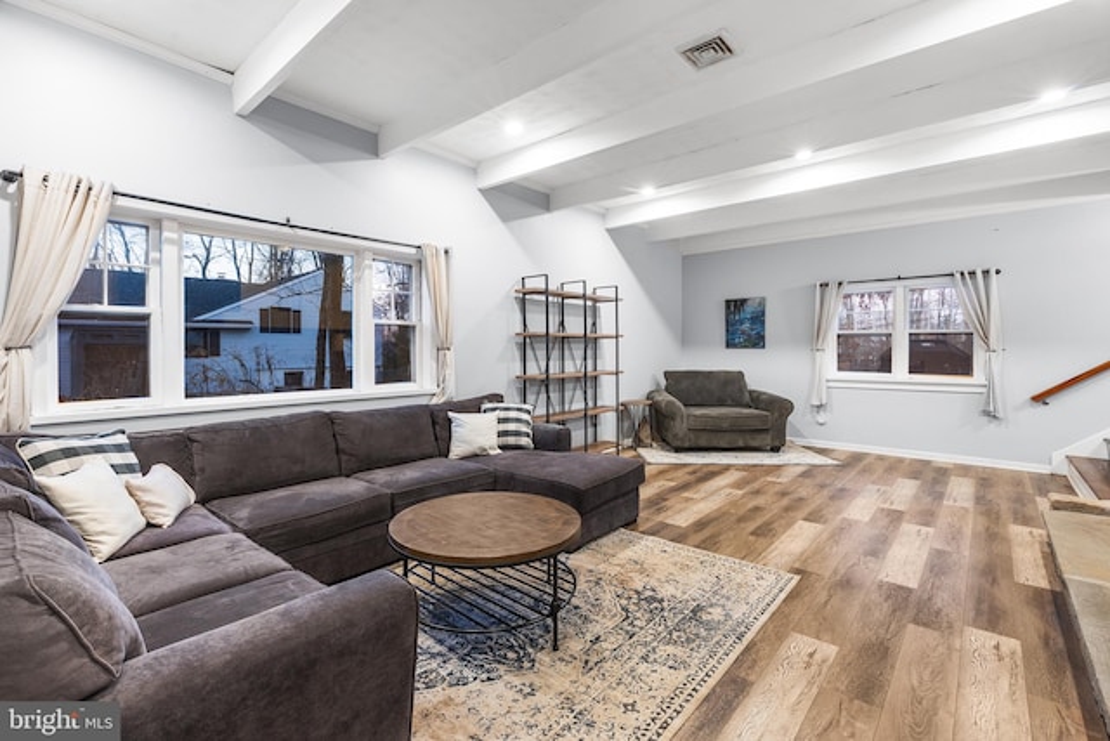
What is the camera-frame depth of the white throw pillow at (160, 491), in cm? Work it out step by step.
Edges: (135, 475), (167, 527)
True size parallel to the image plane ≈ 26.3 cm
Size in the image = √((167 − 135)² + (527 − 475)²) = 61 px
Focal length ≈ 520 px
Distance = focal length × true size / size in the image = 520 × 26.3 / 61 = 224.2 cm
